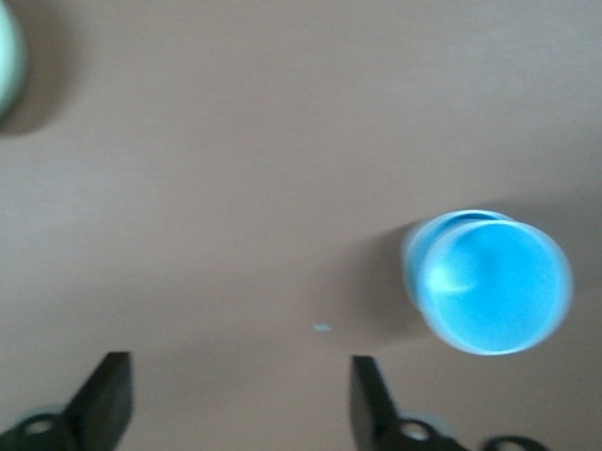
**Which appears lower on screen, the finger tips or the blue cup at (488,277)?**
the finger tips

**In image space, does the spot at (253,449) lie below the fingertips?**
yes

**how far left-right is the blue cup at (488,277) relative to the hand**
right by 16.4 centimeters

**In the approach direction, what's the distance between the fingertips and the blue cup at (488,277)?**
19.0 centimeters

